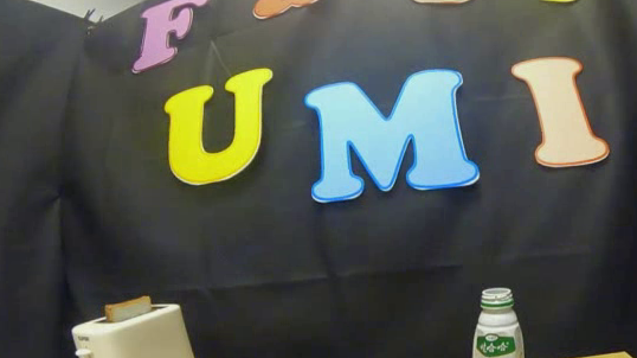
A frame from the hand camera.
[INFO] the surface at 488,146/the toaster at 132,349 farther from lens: surface at 488,146
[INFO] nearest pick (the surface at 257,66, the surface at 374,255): surface at 374,255
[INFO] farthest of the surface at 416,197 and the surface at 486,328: surface at 416,197
